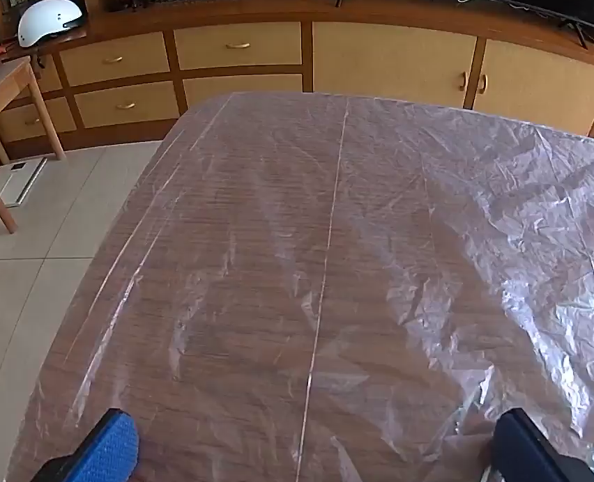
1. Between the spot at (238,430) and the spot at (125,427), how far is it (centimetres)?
3.0 centimetres.
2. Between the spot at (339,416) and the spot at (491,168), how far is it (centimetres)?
13.3 centimetres.
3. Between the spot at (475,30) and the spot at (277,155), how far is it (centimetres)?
133.4 centimetres.
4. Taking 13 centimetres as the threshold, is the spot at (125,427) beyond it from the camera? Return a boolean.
False
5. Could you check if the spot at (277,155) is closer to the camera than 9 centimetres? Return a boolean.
False
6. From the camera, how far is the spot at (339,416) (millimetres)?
106 millimetres.
